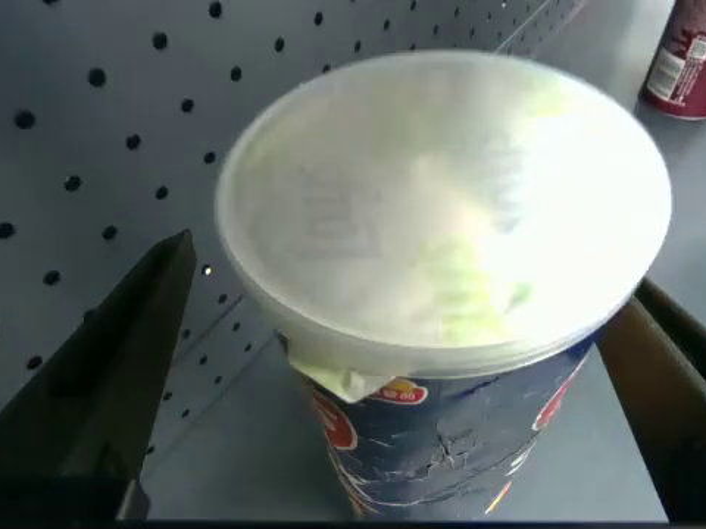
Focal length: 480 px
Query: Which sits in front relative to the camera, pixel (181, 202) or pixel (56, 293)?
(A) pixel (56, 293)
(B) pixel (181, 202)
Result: (A) pixel (56, 293)
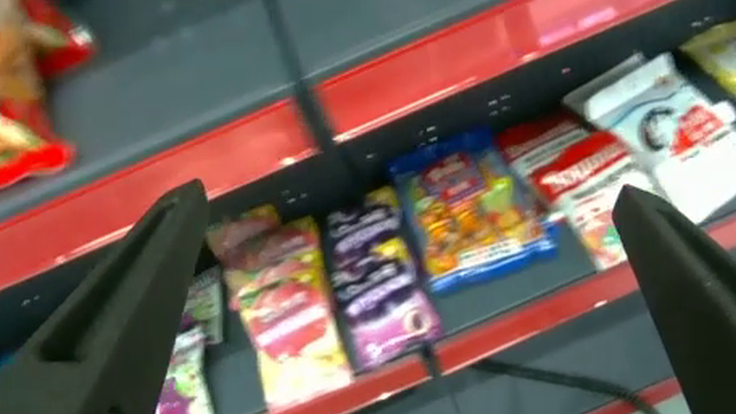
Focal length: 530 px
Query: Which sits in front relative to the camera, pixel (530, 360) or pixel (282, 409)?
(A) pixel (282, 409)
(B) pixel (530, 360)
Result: (A) pixel (282, 409)
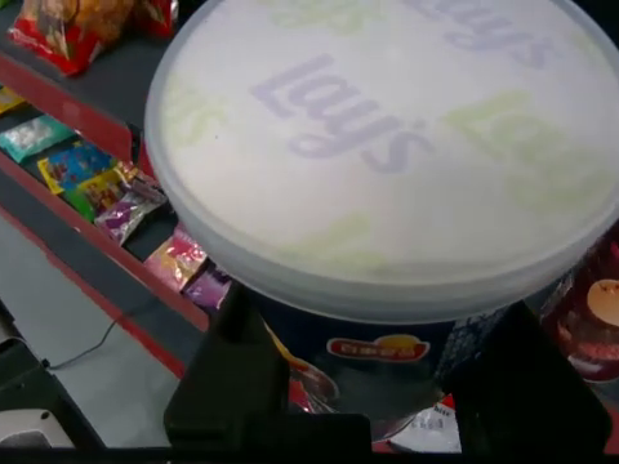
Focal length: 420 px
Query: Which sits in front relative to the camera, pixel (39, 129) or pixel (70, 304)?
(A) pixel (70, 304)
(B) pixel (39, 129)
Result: (B) pixel (39, 129)
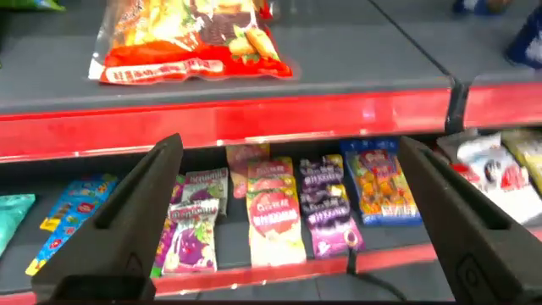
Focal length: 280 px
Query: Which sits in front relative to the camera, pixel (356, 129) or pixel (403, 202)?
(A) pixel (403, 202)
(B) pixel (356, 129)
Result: (B) pixel (356, 129)
